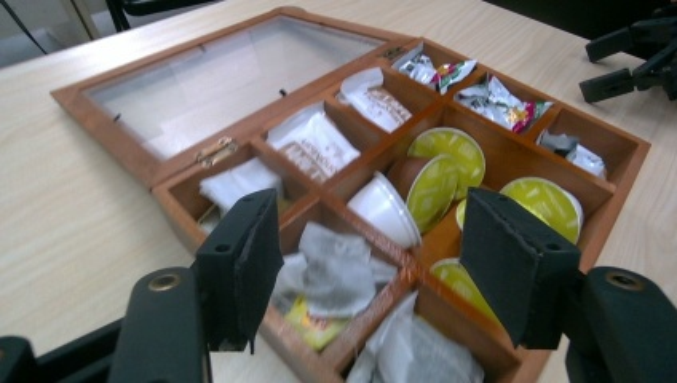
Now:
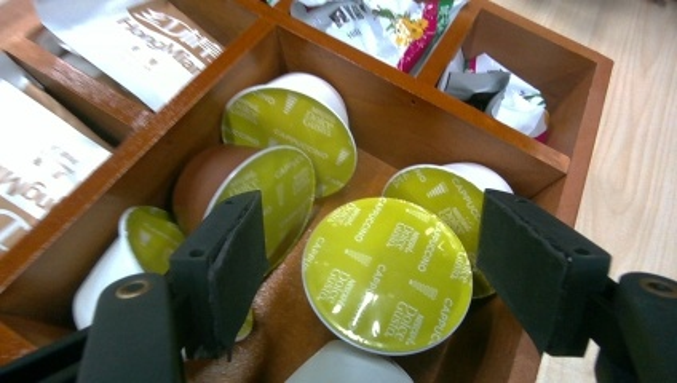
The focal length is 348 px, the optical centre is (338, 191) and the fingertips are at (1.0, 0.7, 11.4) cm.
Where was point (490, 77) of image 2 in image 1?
[567, 140]
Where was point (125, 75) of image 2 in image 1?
[370, 117]
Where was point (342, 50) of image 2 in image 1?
[480, 118]
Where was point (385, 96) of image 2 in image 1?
[503, 145]
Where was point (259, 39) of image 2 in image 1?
[436, 108]
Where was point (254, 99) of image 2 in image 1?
[433, 135]
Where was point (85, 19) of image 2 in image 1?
[354, 90]
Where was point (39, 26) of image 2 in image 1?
[337, 90]
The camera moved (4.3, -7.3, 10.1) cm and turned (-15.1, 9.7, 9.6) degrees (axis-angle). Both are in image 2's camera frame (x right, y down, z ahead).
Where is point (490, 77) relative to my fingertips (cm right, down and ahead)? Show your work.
Match in image 1: (567, 140)
Lens distortion: small
With the camera's turn undone = (567, 140) rotated by (15.1, -9.7, -9.6) degrees = (487, 16)
Disparity in y = 16 - 77 = -61 px
Pixels from centre = 16 - 191 = -175 px
Depth = (focal length * move down - pixels from centre * move ahead) / disparity = (348 * (-7.3) - (-175) * 10.1) / (-61) = (-2540.4 - (-1767.5)) / (-61) = -772.9 / (-61) = 12.7 cm
Right of the camera = (x - centre x) * depth / focal length = (490 - 338) * 12.7 / 348 = 5.5 cm
Down from the camera = (y - centre y) * depth / focal length = (77 - 191) * 12.7 / 348 = -4.2 cm
From the fingertips = (right, down, depth) - fingertips = (5.5, -4.2, 12.7) - (1.0, 0.7, 11.4) = (4.5, -4.9, 1.3) cm
Would the fingertips close on that exact spot? no
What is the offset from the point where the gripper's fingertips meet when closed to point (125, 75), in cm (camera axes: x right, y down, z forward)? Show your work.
Match in image 1: (370, 117)
Lens distortion: small
With the camera's turn undone = (370, 117) rotated by (15.1, -9.7, -9.6) degrees = (289, 13)
Disparity in x = 289 - 125 = 164 px
Pixels from centre = 289 - 338 = -49 px
Depth = (focal length * move right - pixels from centre * move ahead) / disparity = (348 * 4.3 - (-49) * 10.1) / 164 = (1496.4 - (-494.9)) / 164 = 1991.3 / 164 = 12.1 cm
Right of the camera = (x - centre x) * depth / focal length = (125 - 338) * 12.1 / 348 = -7.4 cm
Down from the camera = (y - centre y) * depth / focal length = (75 - 191) * 12.1 / 348 = -4.0 cm
From the fingertips = (right, down, depth) - fingertips = (-7.4, -4.0, 12.1) - (1.0, 0.7, 11.4) = (-8.4, -4.7, 0.7) cm
Would the fingertips close on that exact spot? no
